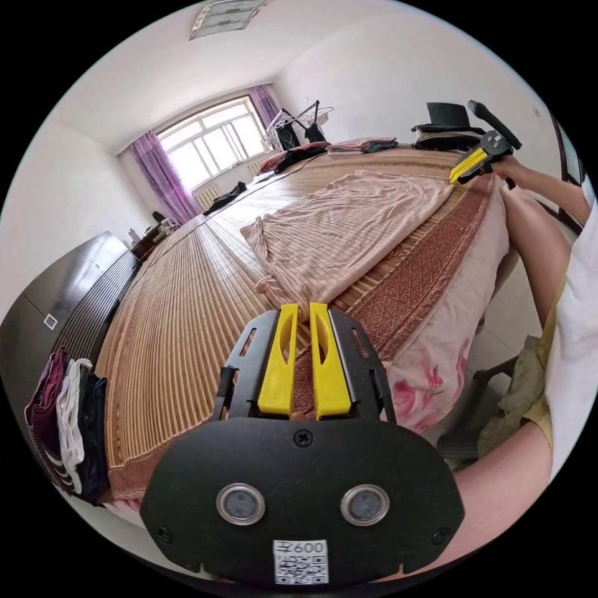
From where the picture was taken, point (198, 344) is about 0.289 m away.
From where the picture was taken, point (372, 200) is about 0.407 m away.
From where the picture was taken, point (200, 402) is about 0.209 m away.
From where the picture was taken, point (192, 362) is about 0.266 m away.
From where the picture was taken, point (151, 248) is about 1.917 m away.
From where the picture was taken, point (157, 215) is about 3.312 m away.
